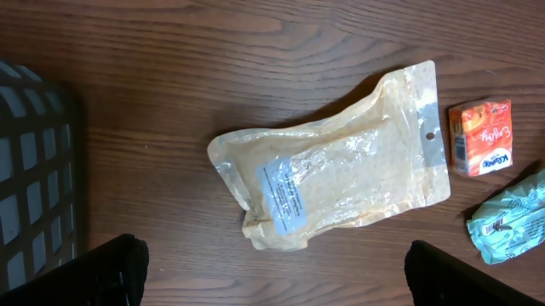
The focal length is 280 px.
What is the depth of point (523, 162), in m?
0.33
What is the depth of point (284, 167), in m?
0.25
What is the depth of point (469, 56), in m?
0.29
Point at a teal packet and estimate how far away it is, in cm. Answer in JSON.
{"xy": [506, 225], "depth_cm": 32.0}
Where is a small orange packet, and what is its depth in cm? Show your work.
Pixel: (479, 118)
Opposite edges: (479, 101), (483, 173)
Span in the image = √((483 − 479)² + (173 − 101)²) = 72 px
Real span ≈ 7.6 cm
Depth = focal length × real span ÷ span in the image = 280 × 7.6 ÷ 72 = 29.6 cm
